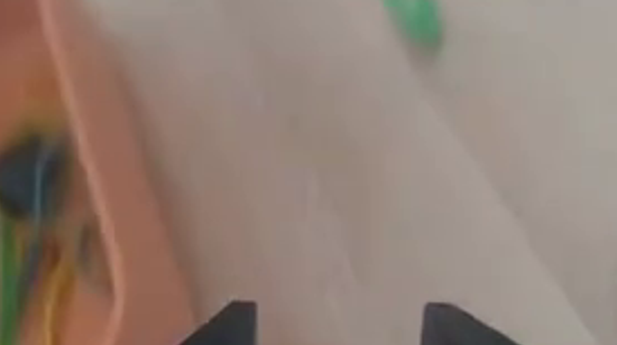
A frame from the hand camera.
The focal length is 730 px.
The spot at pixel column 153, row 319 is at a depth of 18.8 cm.
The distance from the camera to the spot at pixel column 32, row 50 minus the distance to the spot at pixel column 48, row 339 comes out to 6.1 cm.
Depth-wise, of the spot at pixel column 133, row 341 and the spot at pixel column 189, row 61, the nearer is the spot at pixel column 133, row 341.
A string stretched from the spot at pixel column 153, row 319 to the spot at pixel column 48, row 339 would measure 8.3 cm.
